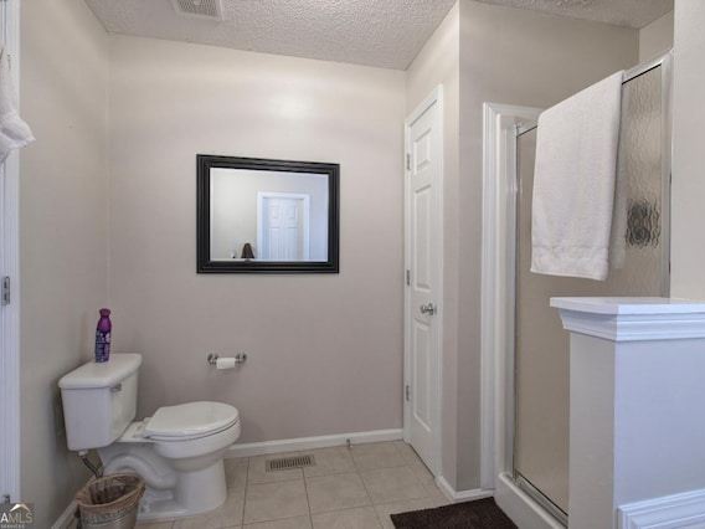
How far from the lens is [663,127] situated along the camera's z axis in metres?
1.12

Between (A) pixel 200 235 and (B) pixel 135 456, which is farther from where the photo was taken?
(A) pixel 200 235

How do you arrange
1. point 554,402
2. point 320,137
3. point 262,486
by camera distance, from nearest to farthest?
point 554,402 → point 262,486 → point 320,137

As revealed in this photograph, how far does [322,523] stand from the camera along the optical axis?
5.28ft

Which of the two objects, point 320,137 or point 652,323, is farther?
point 320,137

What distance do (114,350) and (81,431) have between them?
1.86ft

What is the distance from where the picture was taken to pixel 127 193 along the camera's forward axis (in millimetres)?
2032

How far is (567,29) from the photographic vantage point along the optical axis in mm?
1860

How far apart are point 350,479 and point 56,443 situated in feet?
4.59

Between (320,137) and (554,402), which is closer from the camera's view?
(554,402)

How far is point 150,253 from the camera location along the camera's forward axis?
2059mm

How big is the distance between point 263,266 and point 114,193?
3.02 feet

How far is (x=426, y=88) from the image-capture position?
207 cm

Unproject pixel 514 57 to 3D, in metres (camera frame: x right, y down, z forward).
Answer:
(0.81, -1.03, 1.77)

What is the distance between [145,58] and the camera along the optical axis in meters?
2.05

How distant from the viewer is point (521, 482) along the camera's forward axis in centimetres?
163

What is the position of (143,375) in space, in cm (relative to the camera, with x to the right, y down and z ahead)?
(-121, 65, 206)

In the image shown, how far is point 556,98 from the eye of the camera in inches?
72.0

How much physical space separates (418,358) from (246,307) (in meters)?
1.11

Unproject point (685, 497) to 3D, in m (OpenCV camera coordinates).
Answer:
(0.85, 0.59, 0.90)

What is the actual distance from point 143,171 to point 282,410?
1.65m

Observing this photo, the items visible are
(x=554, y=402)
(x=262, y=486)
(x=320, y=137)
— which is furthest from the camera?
(x=320, y=137)

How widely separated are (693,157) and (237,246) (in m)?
2.03
